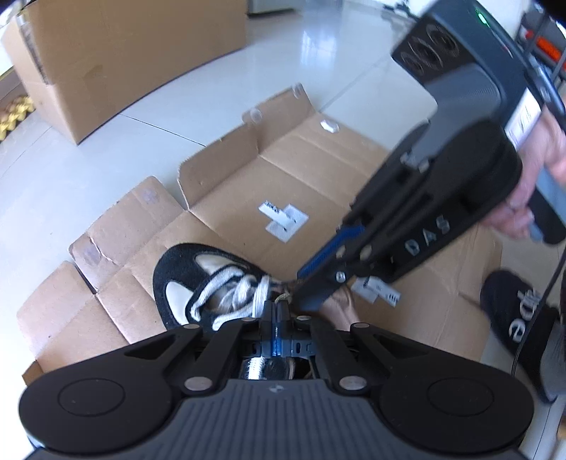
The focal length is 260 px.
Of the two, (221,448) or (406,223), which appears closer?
(221,448)

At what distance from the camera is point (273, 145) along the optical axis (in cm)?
37.1

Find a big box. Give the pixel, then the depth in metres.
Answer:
(124, 53), 0.349 metres

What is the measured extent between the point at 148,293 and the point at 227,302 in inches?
4.80

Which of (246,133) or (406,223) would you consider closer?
(406,223)

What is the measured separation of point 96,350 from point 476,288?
459mm

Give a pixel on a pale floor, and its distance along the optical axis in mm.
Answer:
(177, 88), 484 mm

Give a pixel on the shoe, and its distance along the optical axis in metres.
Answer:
[198, 276], 0.211 metres

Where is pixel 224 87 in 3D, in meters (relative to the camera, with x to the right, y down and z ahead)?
(-0.110, -0.334, 0.484)

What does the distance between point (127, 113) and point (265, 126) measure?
0.323 m

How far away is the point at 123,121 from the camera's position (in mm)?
421

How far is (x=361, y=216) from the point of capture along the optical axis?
0.163 metres

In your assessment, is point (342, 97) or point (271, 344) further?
point (342, 97)

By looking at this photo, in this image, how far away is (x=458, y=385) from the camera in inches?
1.95

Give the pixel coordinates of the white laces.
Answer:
[241,294]

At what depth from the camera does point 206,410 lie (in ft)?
0.158

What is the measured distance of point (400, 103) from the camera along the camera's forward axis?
1.626 feet

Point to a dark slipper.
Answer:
(513,311)

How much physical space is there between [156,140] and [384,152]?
0.378 metres

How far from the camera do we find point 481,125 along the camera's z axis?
0.264 ft

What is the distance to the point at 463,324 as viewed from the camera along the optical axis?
9.56 inches

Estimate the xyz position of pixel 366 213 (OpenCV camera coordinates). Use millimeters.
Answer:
(59, -20, 163)
